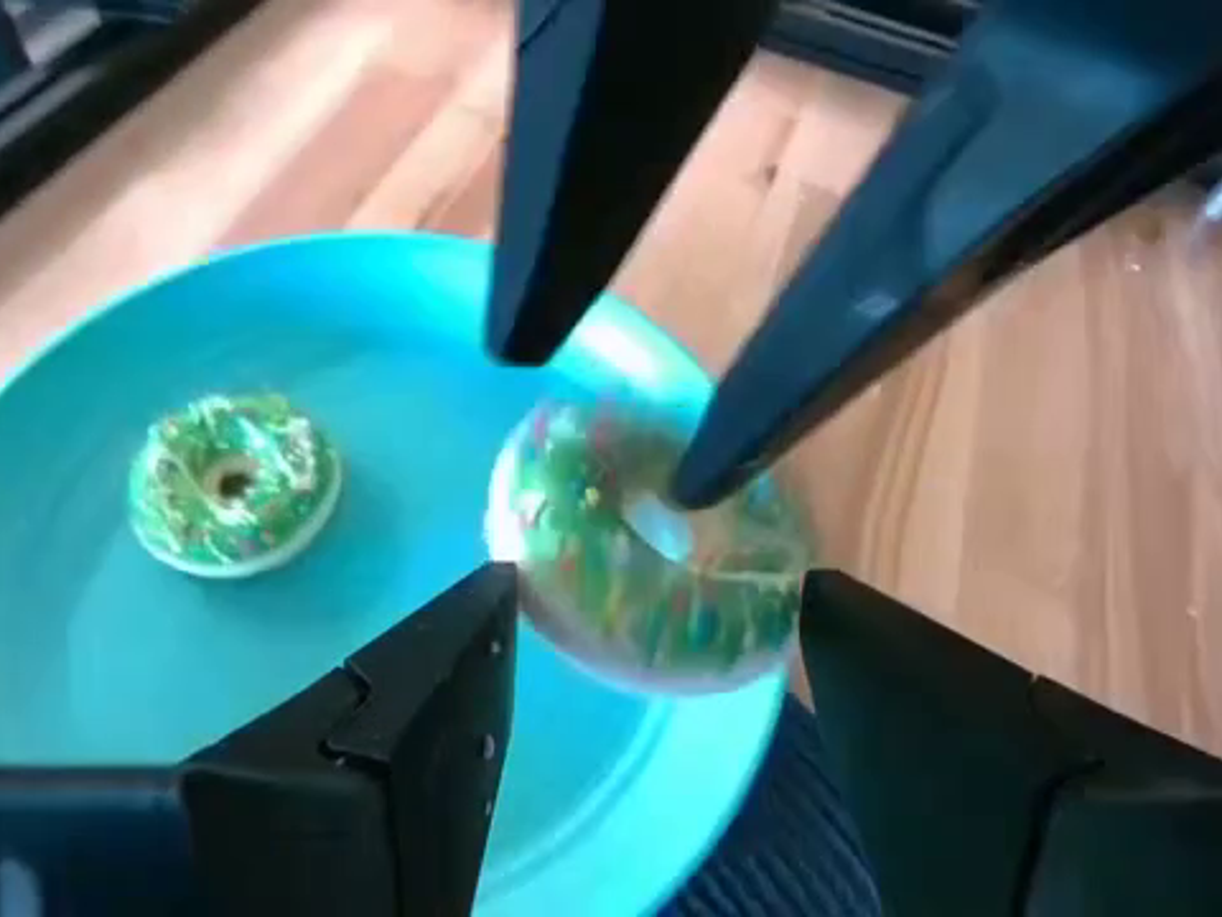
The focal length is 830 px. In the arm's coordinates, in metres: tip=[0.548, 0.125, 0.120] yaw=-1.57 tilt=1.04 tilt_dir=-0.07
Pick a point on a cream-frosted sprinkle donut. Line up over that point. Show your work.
Cream-frosted sprinkle donut: pixel (647, 574)
Going straight down, the gripper lands at: (677, 612)
Error right in the image: about -0.005 m
Error up in the image: about 0.001 m
Image right, in the arm's axes = (cos(yaw), sin(yaw)) = (cos(-1.57), sin(-1.57)) = (0.001, -1.000)
Image up, in the arm's axes = (-sin(yaw), cos(yaw)) = (1.000, 0.001)
Move = error right * image right + error up * image up = -0.005 * (0.001, -1.000) + 0.001 * (1.000, 0.001) = (0.001, 0.005) m
Target = tip + move = (0.548, 0.125) + (0.001, 0.005) = (0.549, 0.130) m
Distance to move = sqrt(0.001^2 + 0.005^2) = 0.005 m
Lined up to begin with (within 0.02 m)? 0.005 < 0.02, so yes
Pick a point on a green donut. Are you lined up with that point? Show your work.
Green donut: pixel (235, 480)
Going straight down, the gripper lands at: (677, 612)
Error right in the image: about -0.092 m
Error up in the image: about 0.071 m
Image right, in the arm's axes = (cos(yaw), sin(yaw)) = (cos(-1.57), sin(-1.57)) = (0.001, -1.000)
Image up, in the arm's axes = (-sin(yaw), cos(yaw)) = (1.000, 0.001)
Move = error right * image right + error up * image up = -0.092 * (0.001, -1.000) + 0.071 * (1.000, 0.001) = (0.071, 0.092) m
Target = tip + move = (0.548, 0.125) + (0.071, 0.092) = (0.619, 0.217) m
Distance to move = sqrt(0.071^2 + 0.092^2) = 0.116 m
Lined up (within 0.02 m)? 0.116 >= 0.02, so no
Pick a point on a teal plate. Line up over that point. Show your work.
Teal plate: pixel (14, 663)
Going straight down, the gripper lands at: (677, 612)
Error right in the image: about -0.135 m
Error up in the image: about 0.029 m (measured parallel to the ground, though from here the point appears below the landing spot)
Image right, in the arm's axes = (cos(yaw), sin(yaw)) = (cos(-1.57), sin(-1.57)) = (0.001, -1.000)
Image up, in the arm's axes = (-sin(yaw), cos(yaw)) = (1.000, 0.001)
Move = error right * image right + error up * image up = -0.135 * (0.001, -1.000) + 0.029 * (1.000, 0.001) = (0.029, 0.135) m
Target = tip + move = (0.548, 0.125) + (0.029, 0.135) = (0.577, 0.260) m
Distance to move = sqrt(0.029^2 + 0.135^2) = 0.138 m
Lined up to begin with (within 0.02 m)? 0.138 >= 0.02, so no
